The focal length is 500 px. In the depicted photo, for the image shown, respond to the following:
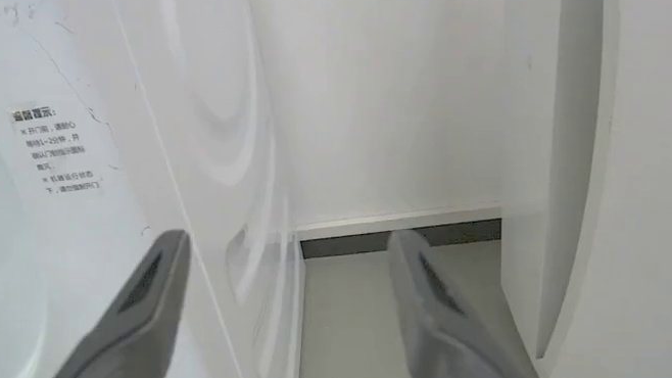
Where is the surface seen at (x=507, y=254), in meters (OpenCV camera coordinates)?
(0.222, 0.086, 0.683)

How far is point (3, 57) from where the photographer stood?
0.714ft

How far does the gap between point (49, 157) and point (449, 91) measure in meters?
0.610

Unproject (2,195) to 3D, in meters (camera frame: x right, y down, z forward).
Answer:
(-0.195, 0.003, 0.275)

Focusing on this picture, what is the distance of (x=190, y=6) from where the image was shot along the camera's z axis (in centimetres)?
40.1

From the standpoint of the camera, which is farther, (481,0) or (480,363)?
(481,0)

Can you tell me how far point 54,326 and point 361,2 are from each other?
563mm

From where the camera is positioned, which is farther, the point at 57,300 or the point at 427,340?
the point at 57,300

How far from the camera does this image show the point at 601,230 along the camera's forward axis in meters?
0.457

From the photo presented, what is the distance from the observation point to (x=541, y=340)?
59.1 cm

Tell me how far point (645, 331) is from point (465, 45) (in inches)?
16.31

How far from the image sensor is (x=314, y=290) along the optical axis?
858 mm

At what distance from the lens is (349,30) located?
28.13 inches

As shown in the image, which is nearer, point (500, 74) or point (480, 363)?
point (480, 363)

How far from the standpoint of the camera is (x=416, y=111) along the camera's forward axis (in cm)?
77.3

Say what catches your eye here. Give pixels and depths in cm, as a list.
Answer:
- washing machine [58, 161]: 24.3 cm

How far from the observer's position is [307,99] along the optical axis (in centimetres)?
76.5

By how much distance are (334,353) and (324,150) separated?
313mm
